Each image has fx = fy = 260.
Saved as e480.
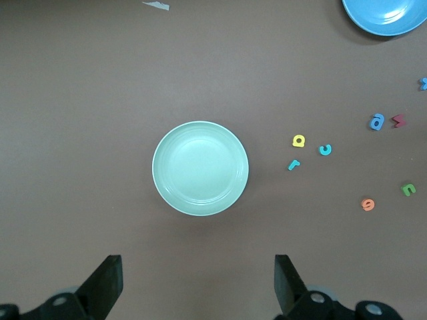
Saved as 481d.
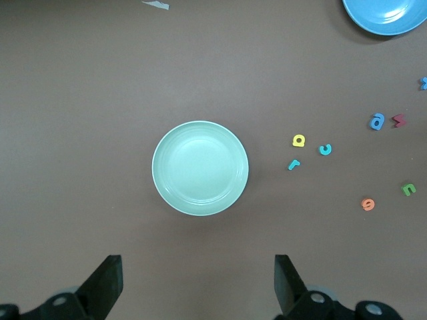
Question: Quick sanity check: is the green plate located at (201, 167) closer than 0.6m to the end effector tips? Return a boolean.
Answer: True

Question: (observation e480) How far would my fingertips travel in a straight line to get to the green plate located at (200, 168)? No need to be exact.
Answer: Approx. 0.39m.

